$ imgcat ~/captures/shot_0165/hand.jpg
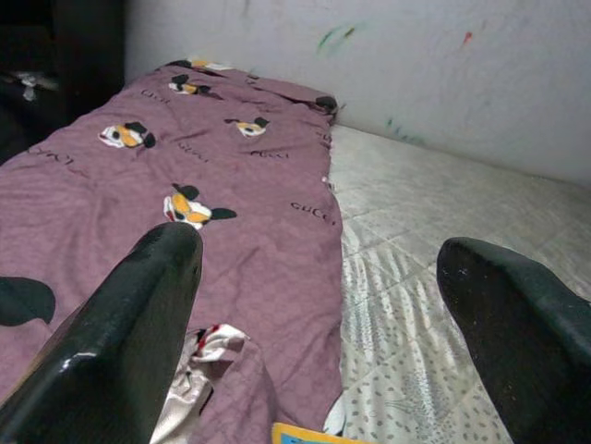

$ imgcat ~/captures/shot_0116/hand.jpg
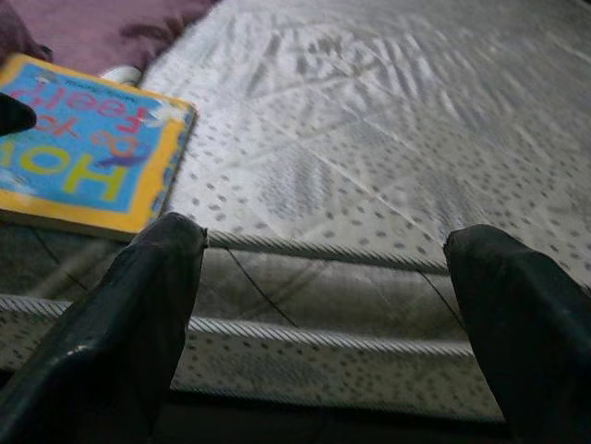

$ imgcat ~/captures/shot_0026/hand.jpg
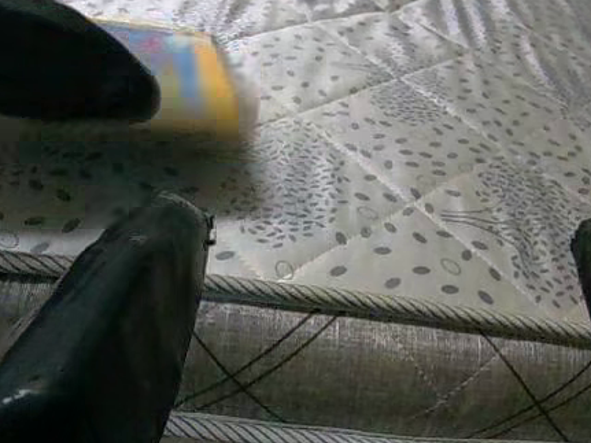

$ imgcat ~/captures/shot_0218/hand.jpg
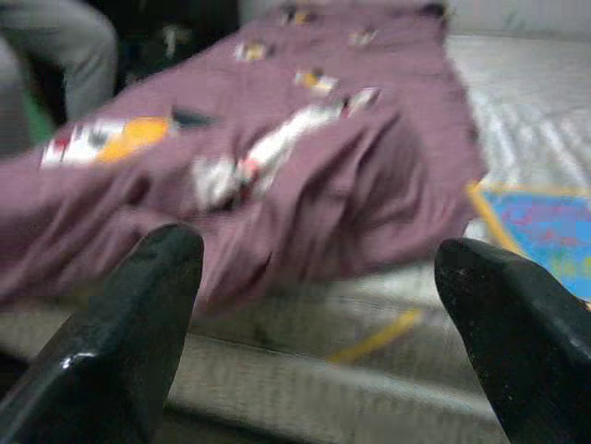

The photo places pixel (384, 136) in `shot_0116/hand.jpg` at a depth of 0.414 m.
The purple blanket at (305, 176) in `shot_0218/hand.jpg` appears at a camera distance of 0.269 m.
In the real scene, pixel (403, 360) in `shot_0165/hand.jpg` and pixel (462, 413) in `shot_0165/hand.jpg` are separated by 0.091 m, point to point.
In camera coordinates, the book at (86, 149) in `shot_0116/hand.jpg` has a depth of 0.300 m.
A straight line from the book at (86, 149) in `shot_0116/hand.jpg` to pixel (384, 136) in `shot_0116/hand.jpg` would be 0.291 m long.
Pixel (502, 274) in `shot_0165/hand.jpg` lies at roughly 0.075 m from the camera.
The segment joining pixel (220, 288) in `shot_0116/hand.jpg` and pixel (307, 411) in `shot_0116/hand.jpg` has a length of 0.214 m.
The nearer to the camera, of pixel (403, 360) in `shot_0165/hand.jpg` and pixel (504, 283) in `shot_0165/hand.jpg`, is pixel (504, 283) in `shot_0165/hand.jpg`.
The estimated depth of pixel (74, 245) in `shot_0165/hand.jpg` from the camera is 0.524 m.
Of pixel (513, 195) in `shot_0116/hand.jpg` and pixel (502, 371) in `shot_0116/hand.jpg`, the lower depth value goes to pixel (502, 371) in `shot_0116/hand.jpg`.
